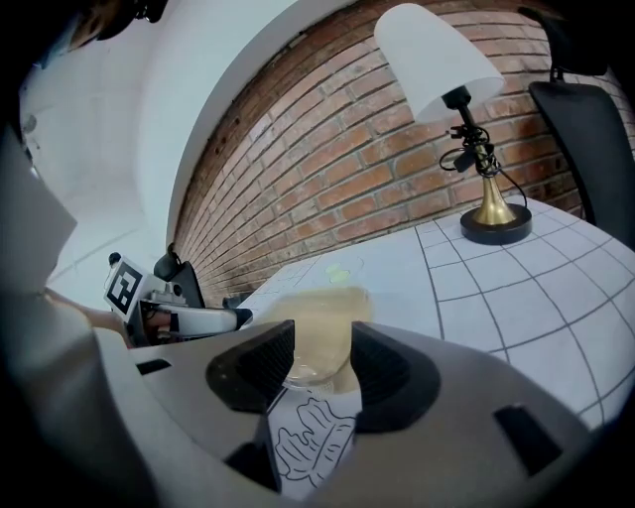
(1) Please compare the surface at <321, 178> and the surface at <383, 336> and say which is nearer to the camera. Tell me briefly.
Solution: The surface at <383, 336> is closer.
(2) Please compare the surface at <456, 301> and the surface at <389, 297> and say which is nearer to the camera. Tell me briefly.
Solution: The surface at <456, 301> is closer.
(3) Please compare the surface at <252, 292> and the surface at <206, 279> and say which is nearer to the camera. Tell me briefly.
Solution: The surface at <252, 292> is closer.
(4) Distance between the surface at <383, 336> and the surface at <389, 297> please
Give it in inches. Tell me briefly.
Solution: Around 5.3 inches, point to point.
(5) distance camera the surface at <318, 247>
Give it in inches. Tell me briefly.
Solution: 21.4 inches from the camera.
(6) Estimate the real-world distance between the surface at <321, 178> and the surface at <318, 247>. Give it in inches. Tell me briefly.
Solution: ~9.4 inches
